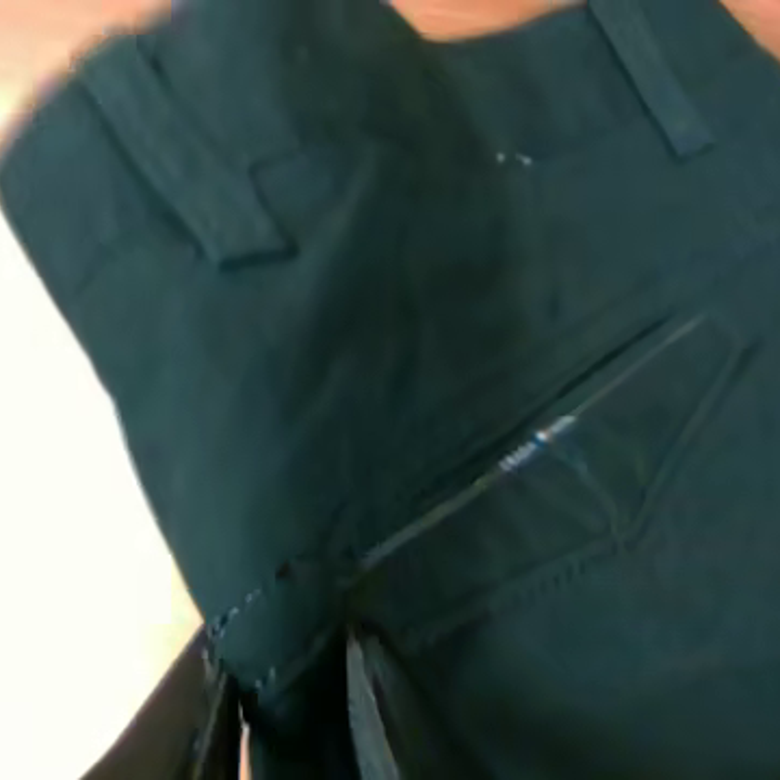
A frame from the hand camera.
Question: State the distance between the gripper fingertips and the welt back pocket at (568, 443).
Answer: Close to 12.9cm.

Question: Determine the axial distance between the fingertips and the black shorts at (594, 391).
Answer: Something like 11.0cm.

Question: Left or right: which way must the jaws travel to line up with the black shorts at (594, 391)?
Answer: Hmm, right.

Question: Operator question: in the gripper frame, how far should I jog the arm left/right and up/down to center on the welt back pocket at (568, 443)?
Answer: It's 7.4cm right and 2.5cm down.

